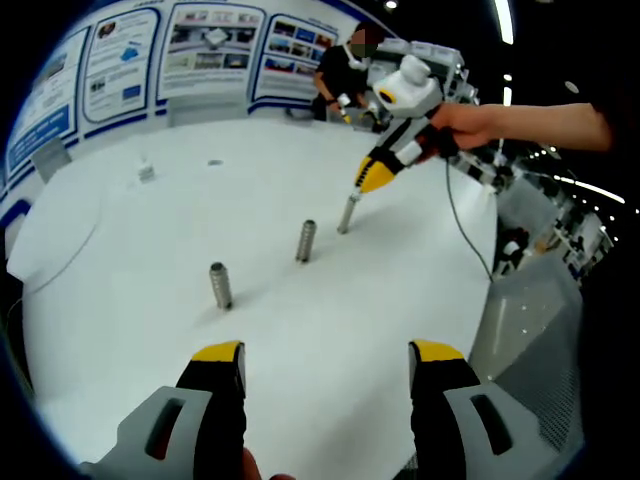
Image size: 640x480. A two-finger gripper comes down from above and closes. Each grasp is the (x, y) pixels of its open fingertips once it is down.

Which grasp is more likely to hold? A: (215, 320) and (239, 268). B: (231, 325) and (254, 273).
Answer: A

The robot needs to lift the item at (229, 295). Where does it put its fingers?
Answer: [[202, 294], [242, 286]]

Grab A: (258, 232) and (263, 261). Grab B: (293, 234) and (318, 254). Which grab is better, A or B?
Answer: B

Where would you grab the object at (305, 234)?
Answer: [[286, 241], [324, 245]]

